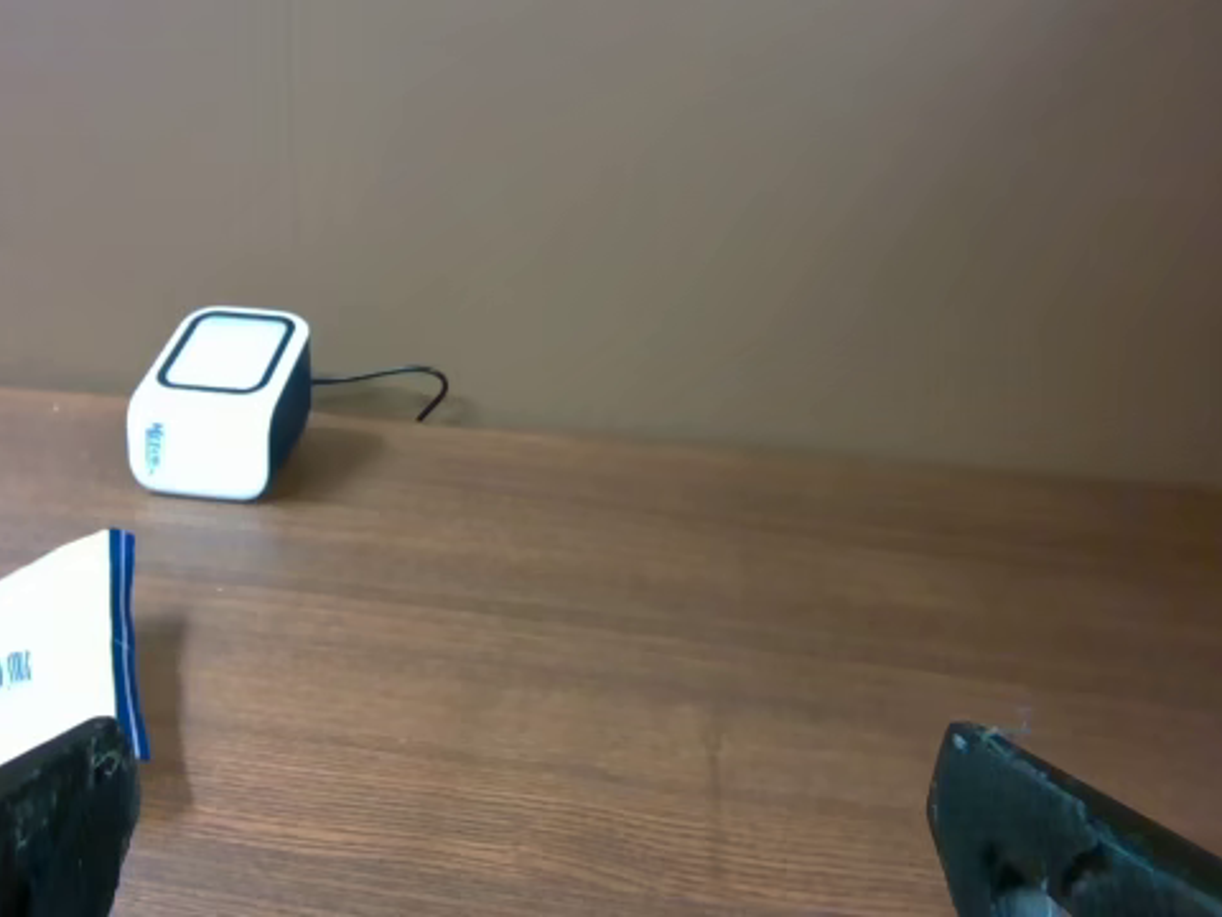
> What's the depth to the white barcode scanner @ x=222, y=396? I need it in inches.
19.7 inches.
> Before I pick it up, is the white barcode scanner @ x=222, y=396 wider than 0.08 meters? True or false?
True.
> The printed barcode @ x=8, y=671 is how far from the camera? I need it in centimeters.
30.0 centimeters.
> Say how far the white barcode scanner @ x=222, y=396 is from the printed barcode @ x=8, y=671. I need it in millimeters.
230 millimeters.
